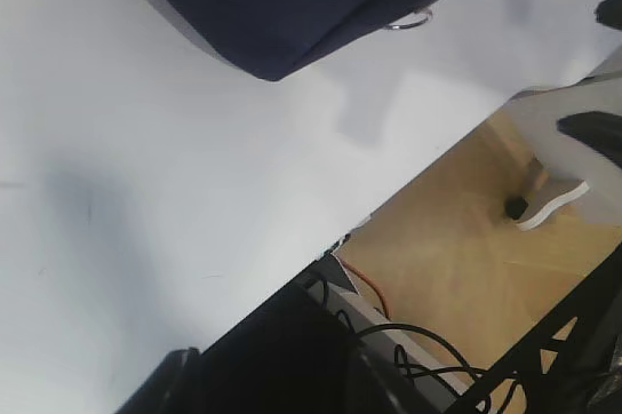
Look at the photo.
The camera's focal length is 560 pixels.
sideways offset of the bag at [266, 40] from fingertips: Left by 0.3 cm
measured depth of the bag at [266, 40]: 30.9 cm
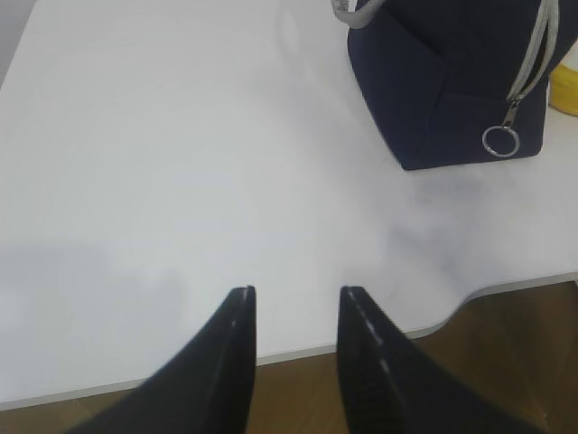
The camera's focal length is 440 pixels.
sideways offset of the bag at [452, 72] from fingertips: Right by 12.2 cm
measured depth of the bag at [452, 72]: 34.3 cm
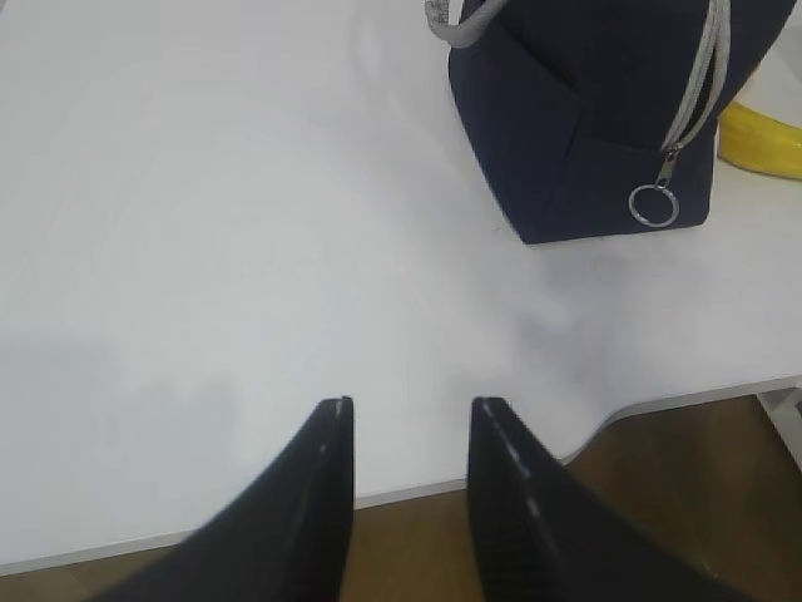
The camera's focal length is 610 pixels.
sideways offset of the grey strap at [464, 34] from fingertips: Right by 3.5 cm
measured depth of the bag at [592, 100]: 34.4 cm
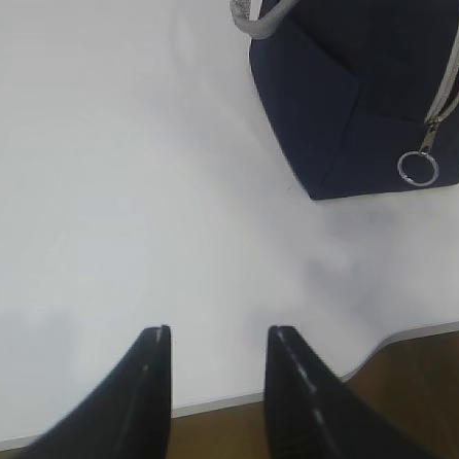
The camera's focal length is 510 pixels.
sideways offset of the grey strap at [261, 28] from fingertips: Right by 3.5 cm
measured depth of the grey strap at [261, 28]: 39.0 cm
